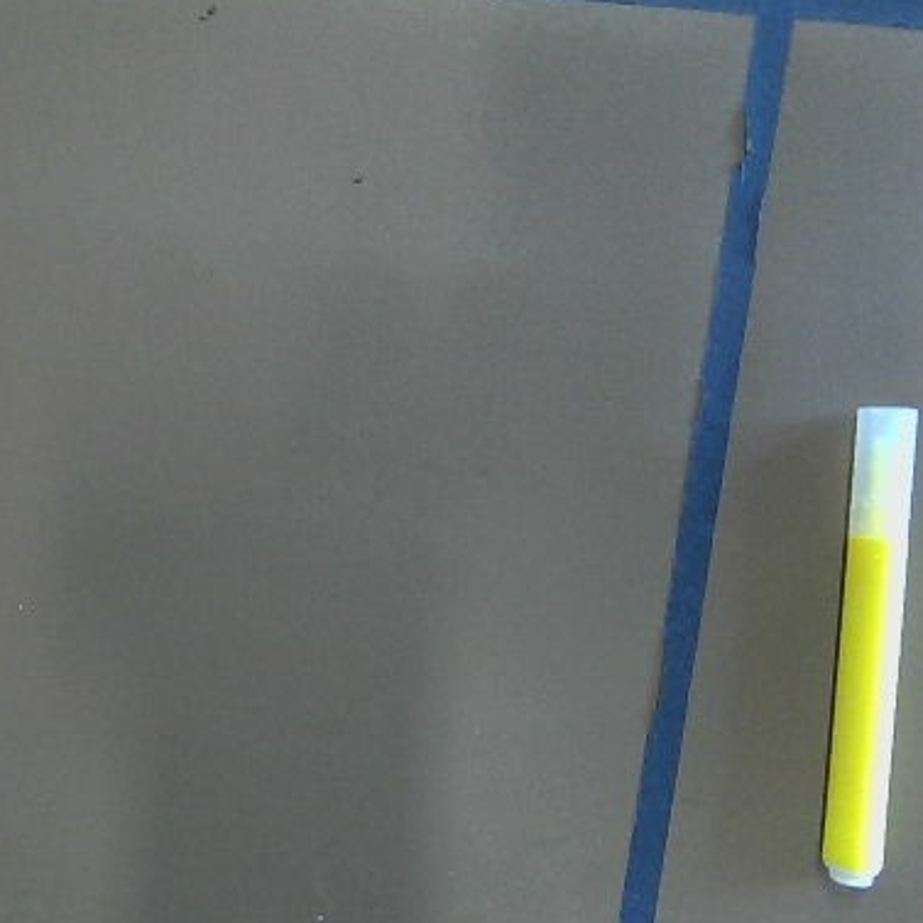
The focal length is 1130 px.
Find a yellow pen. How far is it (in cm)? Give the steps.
Location: (885, 429)
Endpoints: (850, 887), (888, 406)
Span in the image = sqrt((888 - 850)^2 + (887 - 406)^2) = 482 px
Actual span ≈ 13.3 cm
Depth = focal length * actual span / span in the image = 1130 * 13.3 / 482 = 31.2 cm
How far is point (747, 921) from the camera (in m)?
0.33
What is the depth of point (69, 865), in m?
0.35
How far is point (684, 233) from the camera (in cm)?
31.7
